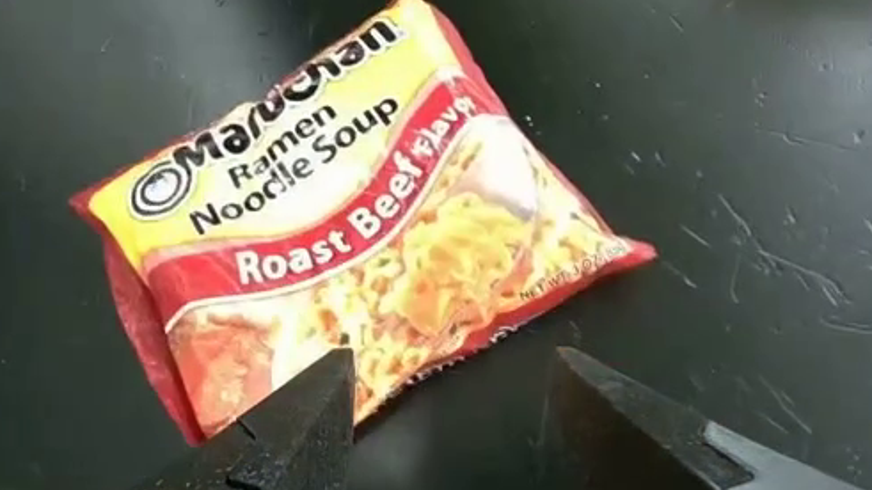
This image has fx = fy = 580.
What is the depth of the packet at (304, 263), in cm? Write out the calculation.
True size: about 12.7 cm
Opposite edges: (143, 363), (519, 131)
Size in pixels = sqrt((519 - 143)^2 + (363 - 131)^2) = 442 px
Depth = focal length * true size / size in pixels = 580 * 12.7 / 442 = 16.7 cm
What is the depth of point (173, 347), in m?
0.159
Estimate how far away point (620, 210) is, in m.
0.184
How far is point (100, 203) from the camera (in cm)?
17.4
